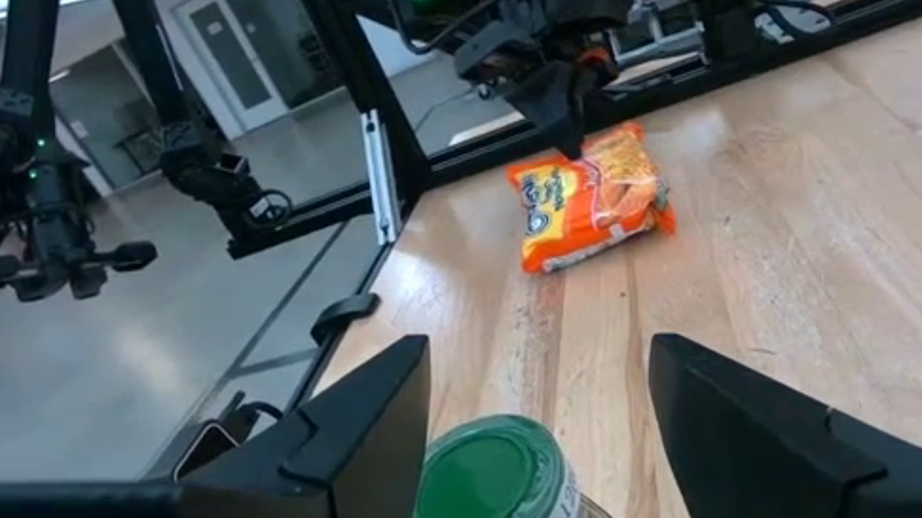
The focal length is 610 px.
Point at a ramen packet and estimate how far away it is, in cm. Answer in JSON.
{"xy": [596, 194], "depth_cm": 42.6}
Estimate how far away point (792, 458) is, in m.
0.065
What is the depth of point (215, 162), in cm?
73.5
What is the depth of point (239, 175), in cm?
75.8
